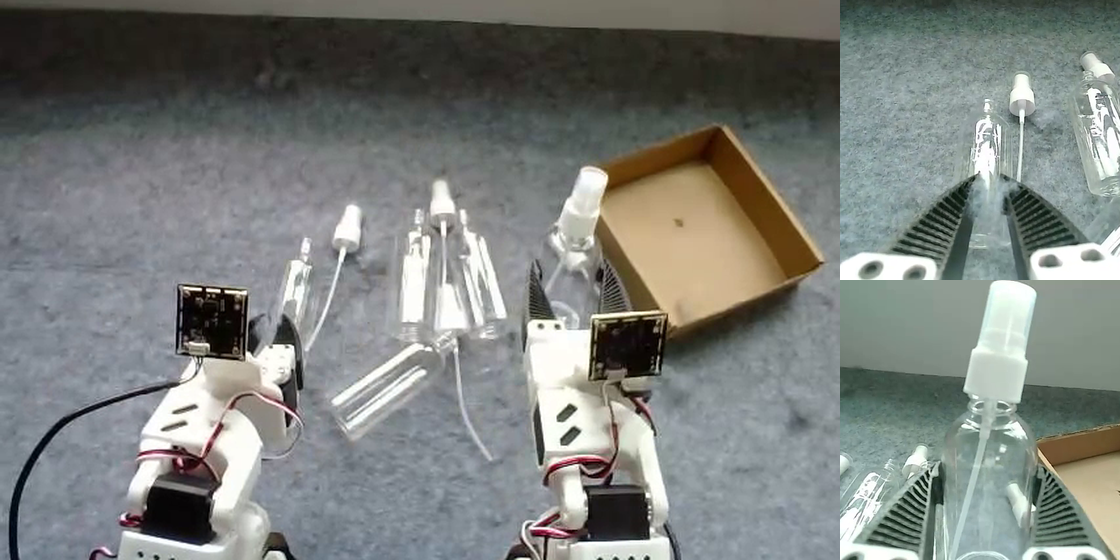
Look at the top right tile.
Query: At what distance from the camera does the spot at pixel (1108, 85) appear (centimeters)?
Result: about 24.8cm
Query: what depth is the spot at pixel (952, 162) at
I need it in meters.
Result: about 0.215m
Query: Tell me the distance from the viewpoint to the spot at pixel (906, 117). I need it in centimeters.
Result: about 23.7cm
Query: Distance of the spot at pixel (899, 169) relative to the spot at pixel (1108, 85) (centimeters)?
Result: about 20.6cm
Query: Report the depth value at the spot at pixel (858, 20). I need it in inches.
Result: about 12.1in
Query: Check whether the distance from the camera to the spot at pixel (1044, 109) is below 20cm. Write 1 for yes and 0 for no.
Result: 0
